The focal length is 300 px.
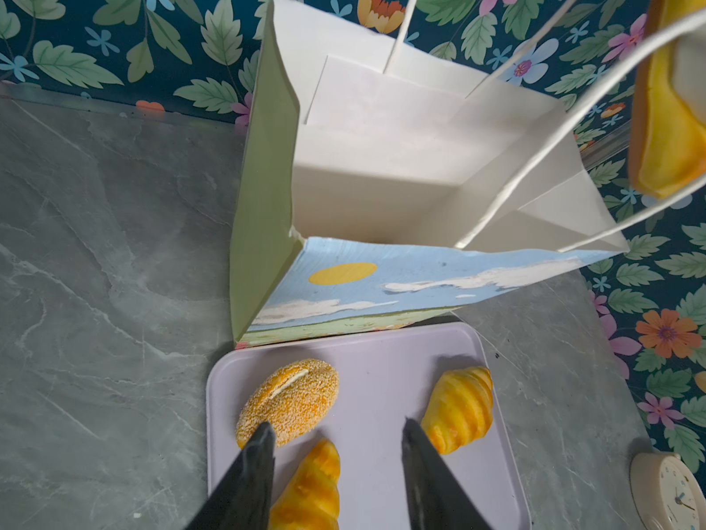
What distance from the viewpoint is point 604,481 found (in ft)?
1.60

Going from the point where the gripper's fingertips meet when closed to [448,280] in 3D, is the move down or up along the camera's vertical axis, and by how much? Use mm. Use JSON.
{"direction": "up", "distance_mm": 43}

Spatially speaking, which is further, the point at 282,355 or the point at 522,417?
the point at 522,417

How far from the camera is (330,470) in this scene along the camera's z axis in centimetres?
29.3

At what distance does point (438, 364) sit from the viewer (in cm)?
42.4

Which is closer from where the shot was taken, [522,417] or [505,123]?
[505,123]

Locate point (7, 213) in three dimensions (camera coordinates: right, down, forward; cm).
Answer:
(-33.5, -4.7, 27.1)

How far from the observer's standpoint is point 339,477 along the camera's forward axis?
31.9cm

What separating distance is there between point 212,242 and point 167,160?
115 millimetres

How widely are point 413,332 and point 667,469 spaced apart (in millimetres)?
488

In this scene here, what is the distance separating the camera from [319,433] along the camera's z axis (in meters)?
0.33

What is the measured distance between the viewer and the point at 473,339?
462 mm

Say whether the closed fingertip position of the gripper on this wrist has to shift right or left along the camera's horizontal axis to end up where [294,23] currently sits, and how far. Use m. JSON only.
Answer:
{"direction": "left", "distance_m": 0.022}

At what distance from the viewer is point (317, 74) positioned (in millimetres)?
165

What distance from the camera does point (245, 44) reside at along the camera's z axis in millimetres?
347

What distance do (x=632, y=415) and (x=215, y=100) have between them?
87.4 cm

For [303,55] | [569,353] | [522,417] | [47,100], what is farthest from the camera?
[569,353]

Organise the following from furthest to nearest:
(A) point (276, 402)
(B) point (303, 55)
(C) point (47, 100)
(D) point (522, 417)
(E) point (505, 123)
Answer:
(D) point (522, 417)
(C) point (47, 100)
(A) point (276, 402)
(E) point (505, 123)
(B) point (303, 55)

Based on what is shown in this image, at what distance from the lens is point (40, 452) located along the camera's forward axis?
22.9cm

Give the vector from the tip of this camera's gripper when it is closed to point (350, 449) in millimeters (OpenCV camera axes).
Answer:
(1, 144, 240)

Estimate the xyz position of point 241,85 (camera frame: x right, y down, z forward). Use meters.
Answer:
(-0.149, -0.222, 0.388)

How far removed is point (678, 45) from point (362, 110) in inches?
5.45

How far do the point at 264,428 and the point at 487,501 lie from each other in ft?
1.40

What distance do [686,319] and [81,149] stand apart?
0.98m

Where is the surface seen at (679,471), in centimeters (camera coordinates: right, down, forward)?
(54.4, 32.2, 51.5)

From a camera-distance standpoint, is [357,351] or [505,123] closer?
[505,123]

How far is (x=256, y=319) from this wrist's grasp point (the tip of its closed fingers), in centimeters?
11.0
